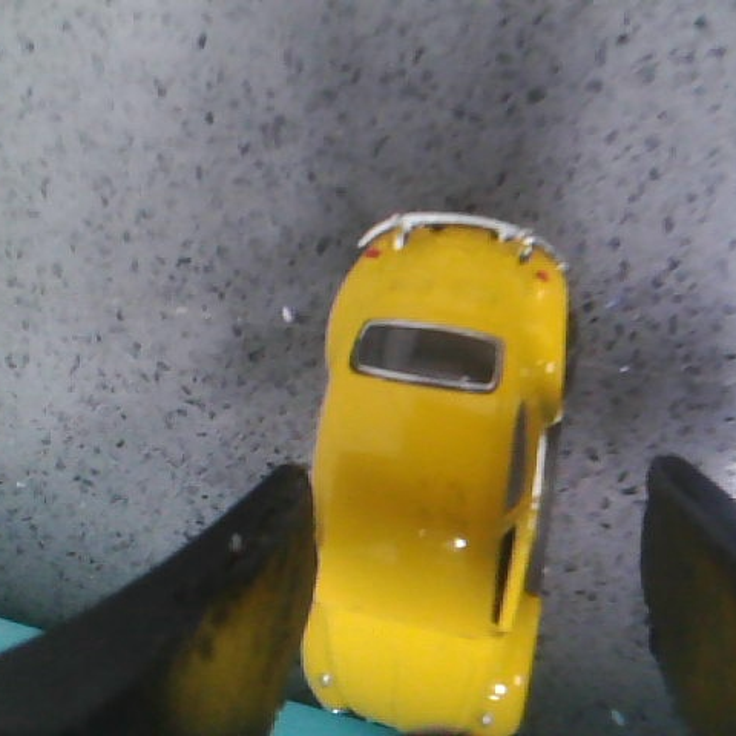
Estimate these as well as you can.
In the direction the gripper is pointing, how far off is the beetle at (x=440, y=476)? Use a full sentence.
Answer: Only counting the approach direction, the beetle at (x=440, y=476) is forward of the fingertip plane by 0.6 centimetres.
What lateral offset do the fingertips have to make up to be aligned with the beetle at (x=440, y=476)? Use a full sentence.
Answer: Lining my fingers up with the beetle at (x=440, y=476) takes a sideways move of 0.4 centimetres to the left.
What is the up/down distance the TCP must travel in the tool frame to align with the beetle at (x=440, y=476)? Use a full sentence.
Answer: On the wrist cam picture, the beetle at (x=440, y=476) is away from where the fingers aim, vertically, by 1.0 centimetres up.
